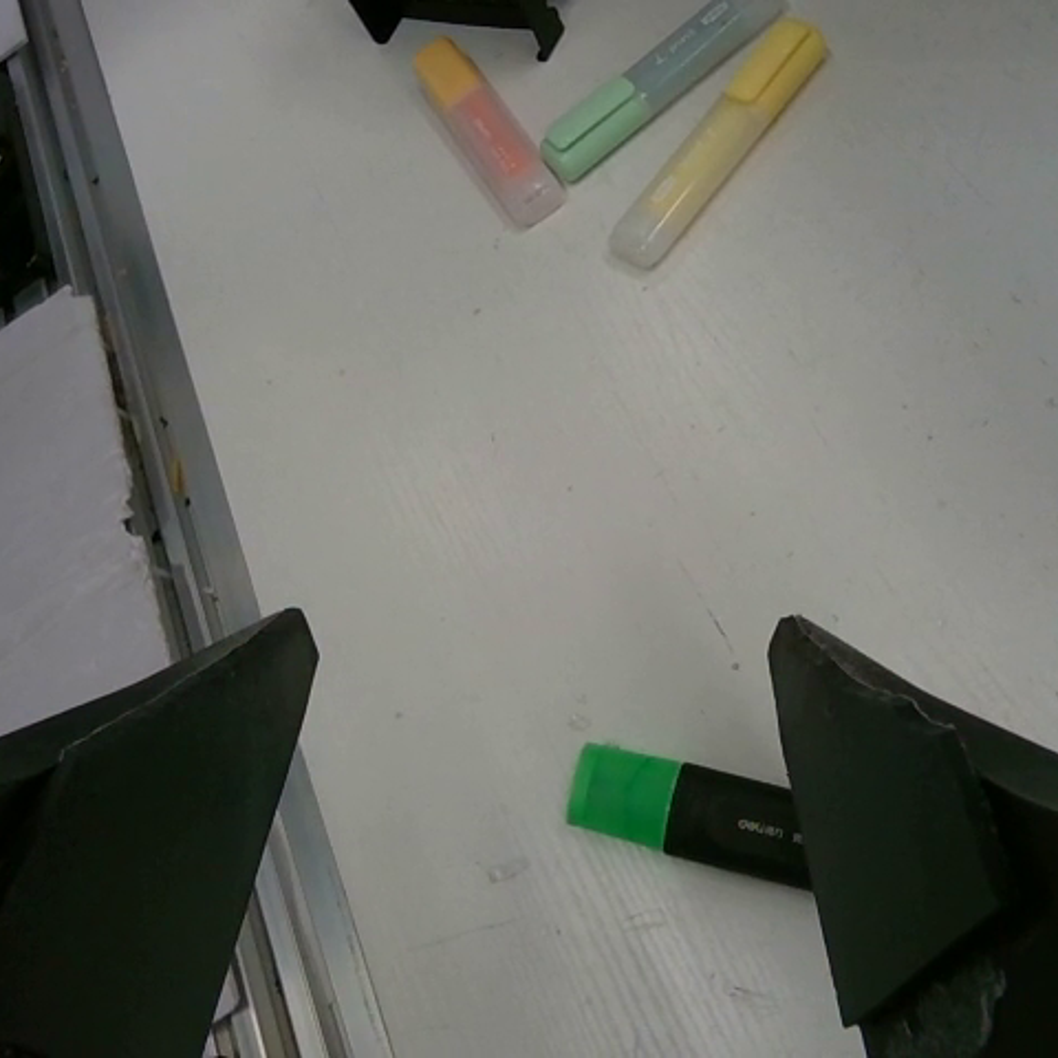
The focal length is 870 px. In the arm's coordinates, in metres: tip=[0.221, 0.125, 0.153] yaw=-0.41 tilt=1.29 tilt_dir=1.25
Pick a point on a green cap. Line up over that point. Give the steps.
Green cap: at (622, 792)
Spot straight below the gripper: (685, 755)
Offset right in the picture ~ -0.018 m
Offset up in the picture ~ -0.012 m
Picture right, in the arm's axes = (cos(yaw), sin(yaw)) = (cos(-0.41), sin(-0.41)) = (0.917, -0.399)
Picture up, in the arm's axes = (-sin(yaw), cos(yaw)) = (0.399, 0.917)
Move = offset right * picture right + offset up * picture up = -0.018 * (0.917, -0.399) + (-0.012) * (0.399, 0.917) = (-0.021, -0.004) m
Goal = tip + move = (0.221, 0.125) + (-0.021, -0.004) = (0.200, 0.121) m
Length of the move = sqrt((-0.021)**2 + (-0.004)**2) = 0.021 m
Already lined up (within 0.02 m)? 0.021 >= 0.02, so no
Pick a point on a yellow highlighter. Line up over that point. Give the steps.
Yellow highlighter: at (787, 54)
Spot straight below the gripper: (685, 755)
Offset right in the picture ~ 0.056 m
Offset up in the picture ~ 0.263 m
Picture right, in the arm's axes = (cos(yaw), sin(yaw)) = (cos(-0.41), sin(-0.41)) = (0.917, -0.399)
Picture up, in the arm's axes = (-sin(yaw), cos(yaw)) = (0.399, 0.917)
Move = offset right * picture right + offset up * picture up = 0.056 * (0.917, -0.399) + 0.263 * (0.399, 0.917) = (0.156, 0.219) m
Goal = tip + move = (0.221, 0.125) + (0.156, 0.219) = (0.377, 0.344) m
Length of the move = sqrt(0.156**2 + 0.219**2) = 0.269 m
Already lined up (within 0.02 m)? 0.269 >= 0.02, so no
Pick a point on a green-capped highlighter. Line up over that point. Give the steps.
Green-capped highlighter: at (699, 45)
Spot straight below the gripper: (685, 755)
Offset right in the picture ~ 0.021 m
Offset up in the picture ~ 0.290 m
Picture right, in the arm's axes = (cos(yaw), sin(yaw)) = (cos(-0.41), sin(-0.41)) = (0.917, -0.399)
Picture up, in the arm's axes = (-sin(yaw), cos(yaw)) = (0.399, 0.917)
Move = offset right * picture right + offset up * picture up = 0.021 * (0.917, -0.399) + 0.290 * (0.399, 0.917) = (0.135, 0.258) m
Goal = tip + move = (0.221, 0.125) + (0.135, 0.258) = (0.356, 0.383) m
Length of the move = sqrt(0.135**2 + 0.258**2) = 0.291 m
Already lined up (within 0.02 m)? 0.291 >= 0.02, so no
